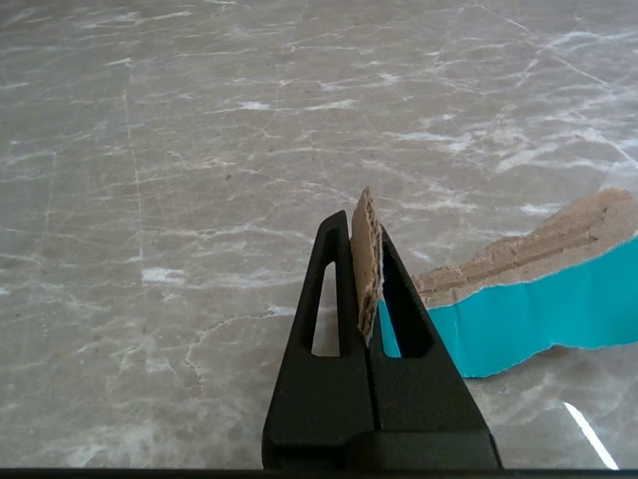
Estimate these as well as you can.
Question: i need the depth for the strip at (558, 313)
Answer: ~4.7in

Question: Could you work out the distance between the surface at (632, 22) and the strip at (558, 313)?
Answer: ~8.9in

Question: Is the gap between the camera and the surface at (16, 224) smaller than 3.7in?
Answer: No

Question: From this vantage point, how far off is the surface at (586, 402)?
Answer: ~4.3in

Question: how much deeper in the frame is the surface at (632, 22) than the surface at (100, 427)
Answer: ~5.4in

